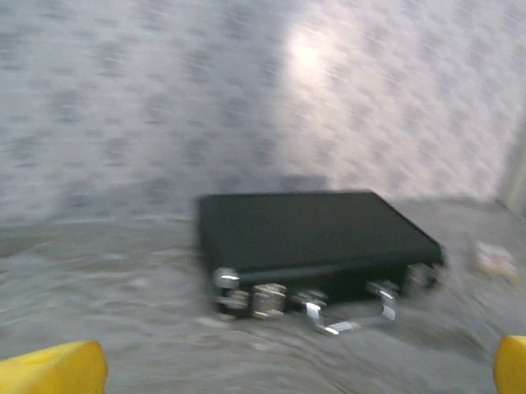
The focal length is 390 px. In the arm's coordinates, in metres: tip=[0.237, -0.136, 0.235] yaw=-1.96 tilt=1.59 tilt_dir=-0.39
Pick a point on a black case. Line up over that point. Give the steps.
Black case: pixel (330, 243)
Where the gripper would land: below the image
Gap right in the image ≈ 0.062 m
Gap up in the image ≈ 0.341 m
Image right, in the arm's axes = (cos(yaw), sin(yaw)) = (cos(-1.96), sin(-1.96)) = (-0.379, -0.925)
Image up, in the arm's axes = (-sin(yaw), cos(yaw)) = (0.925, -0.379)
Move = gap right × image right + gap up × image up = 0.062 × (-0.379, -0.925) + 0.341 × (0.925, -0.379) = (0.292, -0.187) m
Target = tip + move = (0.237, -0.136) + (0.292, -0.187) = (0.529, -0.323) m
Length of the move = √(0.292² + (-0.187)²) = 0.347 m
Lined up before moving (within 0.02 m)? 0.347 ≥ 0.02, so no
